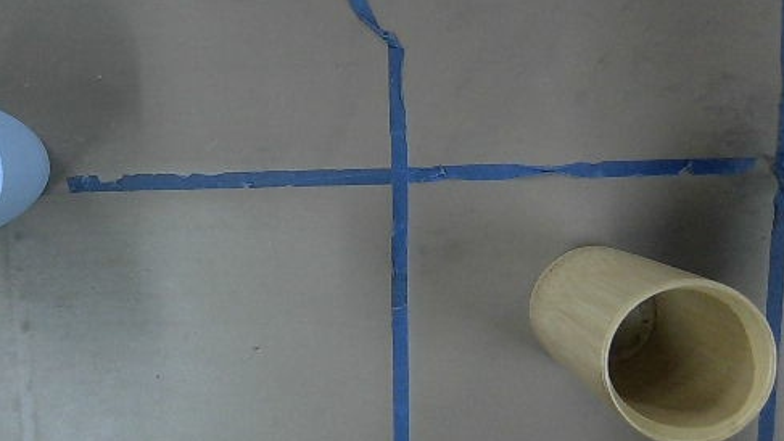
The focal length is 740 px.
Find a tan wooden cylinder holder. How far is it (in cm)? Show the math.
Position in the image: (652, 345)
Endpoints: (565, 253), (754, 419)
Span in pixels = sqrt((754 - 565)^2 + (419 - 253)^2) = 252 px
Physical span ≈ 14.2 cm
Distance from the camera = focal length * physical span / span in pixels = 740 * 14.2 / 252 = 41.7 cm
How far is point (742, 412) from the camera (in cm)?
35.8
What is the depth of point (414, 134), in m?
0.46
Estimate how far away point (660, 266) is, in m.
0.40
